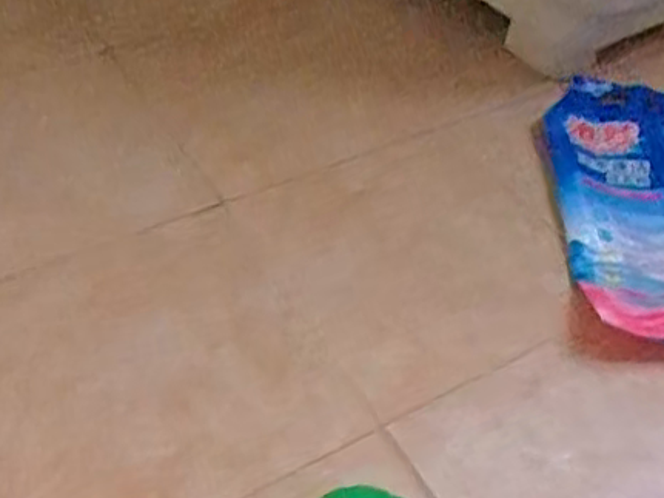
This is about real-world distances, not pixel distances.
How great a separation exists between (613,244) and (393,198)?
23.7cm

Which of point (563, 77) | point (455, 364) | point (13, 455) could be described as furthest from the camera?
point (563, 77)

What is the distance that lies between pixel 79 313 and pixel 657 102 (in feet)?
2.506

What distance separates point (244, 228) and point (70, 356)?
220mm

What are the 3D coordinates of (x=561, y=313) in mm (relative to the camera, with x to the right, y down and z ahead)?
(220, 62, 844)

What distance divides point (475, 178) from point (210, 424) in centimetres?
43.6

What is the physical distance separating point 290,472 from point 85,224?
369 millimetres

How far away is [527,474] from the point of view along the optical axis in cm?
72.7

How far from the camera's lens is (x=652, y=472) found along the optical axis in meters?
0.742

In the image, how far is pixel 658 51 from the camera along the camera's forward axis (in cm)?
112.7

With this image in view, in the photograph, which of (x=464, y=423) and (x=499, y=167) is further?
(x=499, y=167)

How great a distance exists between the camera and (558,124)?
3.417ft

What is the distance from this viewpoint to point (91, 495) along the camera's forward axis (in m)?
0.683

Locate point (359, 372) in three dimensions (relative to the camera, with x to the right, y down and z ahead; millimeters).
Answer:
(25, 112, 795)

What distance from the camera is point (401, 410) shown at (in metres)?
0.764

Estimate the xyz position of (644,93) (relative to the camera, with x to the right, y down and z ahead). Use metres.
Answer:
(0.405, -0.202, 1.131)

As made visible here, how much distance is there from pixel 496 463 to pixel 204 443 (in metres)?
0.244

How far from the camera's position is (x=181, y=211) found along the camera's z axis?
2.916 ft

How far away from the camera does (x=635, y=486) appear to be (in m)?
0.735

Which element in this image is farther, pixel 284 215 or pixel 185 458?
pixel 284 215

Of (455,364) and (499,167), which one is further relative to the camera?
(499,167)

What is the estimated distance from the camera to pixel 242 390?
774 millimetres

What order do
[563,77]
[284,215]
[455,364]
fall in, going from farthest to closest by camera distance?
[563,77] > [284,215] > [455,364]
